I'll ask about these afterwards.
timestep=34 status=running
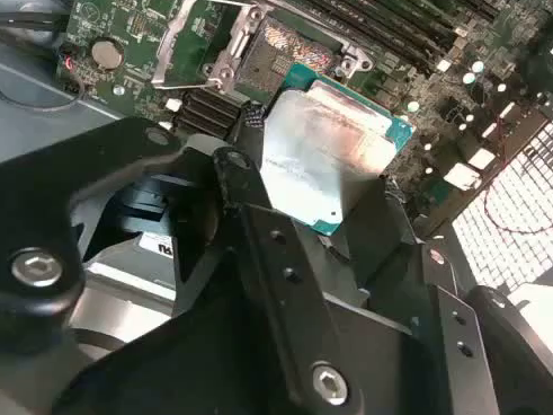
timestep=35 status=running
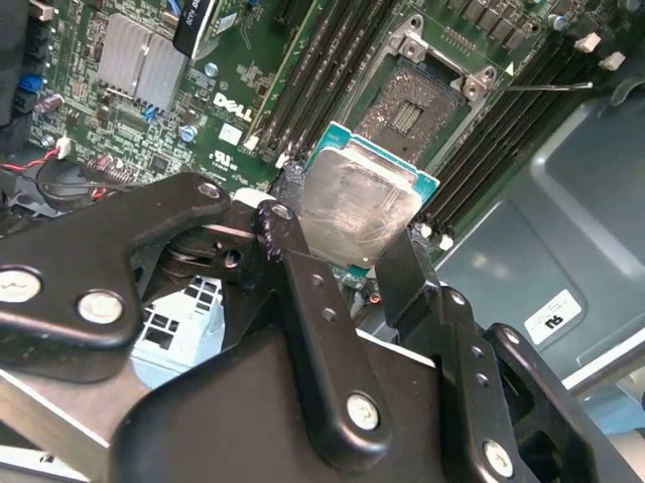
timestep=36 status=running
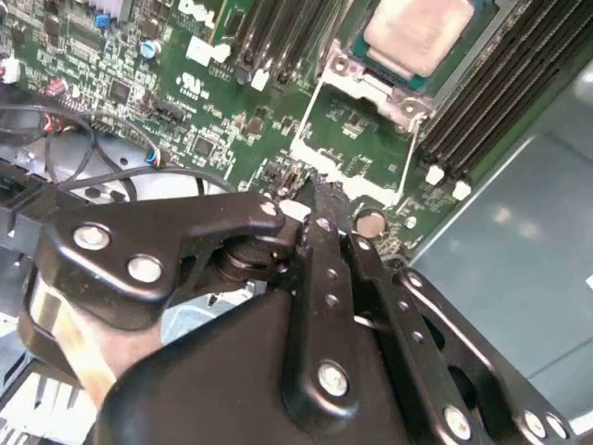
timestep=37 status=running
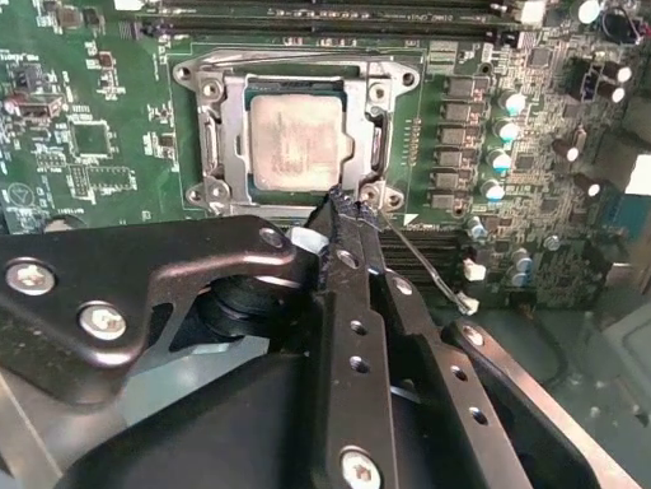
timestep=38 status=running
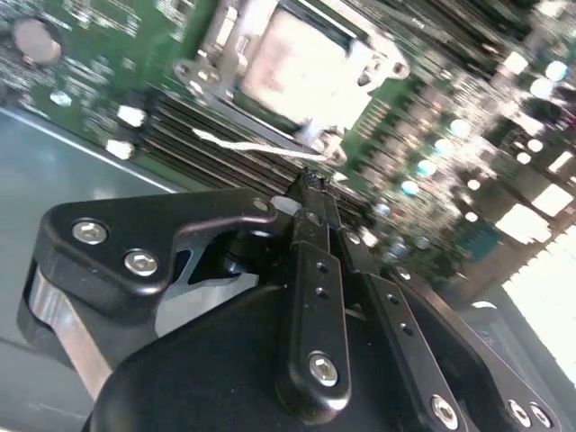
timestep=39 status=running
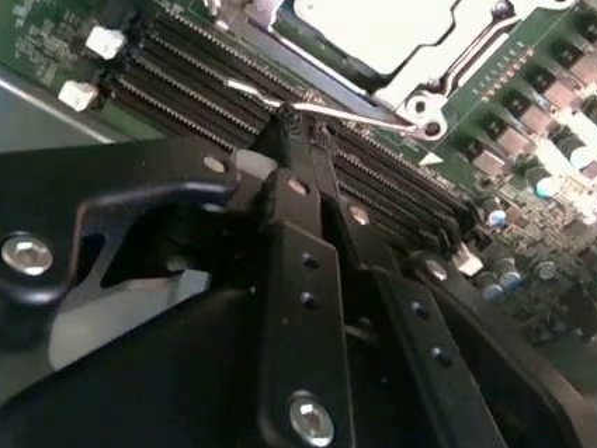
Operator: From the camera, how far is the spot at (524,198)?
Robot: ~21.3 cm
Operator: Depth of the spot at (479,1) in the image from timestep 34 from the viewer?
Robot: ~27.3 cm
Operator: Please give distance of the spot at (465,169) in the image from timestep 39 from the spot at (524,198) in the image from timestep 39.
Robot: ~2.7 cm
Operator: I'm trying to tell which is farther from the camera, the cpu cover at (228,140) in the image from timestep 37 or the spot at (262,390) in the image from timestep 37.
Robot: The cpu cover at (228,140) in the image from timestep 37
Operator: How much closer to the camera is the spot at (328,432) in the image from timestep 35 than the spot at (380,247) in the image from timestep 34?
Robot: 7.2 cm
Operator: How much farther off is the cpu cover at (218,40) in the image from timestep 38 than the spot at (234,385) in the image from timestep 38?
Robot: ~11.0 cm
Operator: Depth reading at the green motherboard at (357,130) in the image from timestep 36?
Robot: ~22.2 cm
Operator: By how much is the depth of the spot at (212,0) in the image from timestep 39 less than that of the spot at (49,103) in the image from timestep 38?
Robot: 3.2 cm
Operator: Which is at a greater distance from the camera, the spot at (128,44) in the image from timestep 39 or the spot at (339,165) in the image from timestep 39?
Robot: The spot at (339,165) in the image from timestep 39
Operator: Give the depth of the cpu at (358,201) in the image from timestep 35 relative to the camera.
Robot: ~14.2 cm
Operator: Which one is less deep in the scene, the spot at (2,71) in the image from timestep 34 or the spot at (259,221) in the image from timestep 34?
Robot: The spot at (259,221) in the image from timestep 34
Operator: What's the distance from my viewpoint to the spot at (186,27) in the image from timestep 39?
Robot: ~16.7 cm
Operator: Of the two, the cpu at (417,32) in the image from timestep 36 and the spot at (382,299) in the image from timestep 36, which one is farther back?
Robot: The cpu at (417,32) in the image from timestep 36
